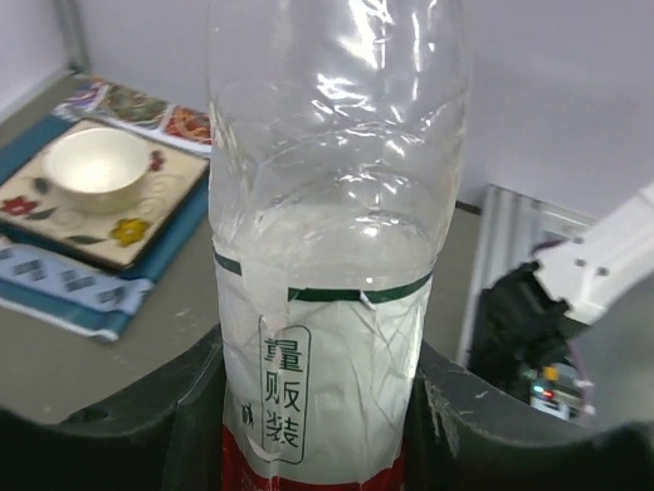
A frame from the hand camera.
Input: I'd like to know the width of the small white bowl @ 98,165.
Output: 11.2 cm.
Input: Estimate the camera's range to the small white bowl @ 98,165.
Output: 60.4 cm.
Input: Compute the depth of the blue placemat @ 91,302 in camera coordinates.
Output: 54.3 cm.
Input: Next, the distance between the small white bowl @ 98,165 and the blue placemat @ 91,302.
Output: 17.6 cm.
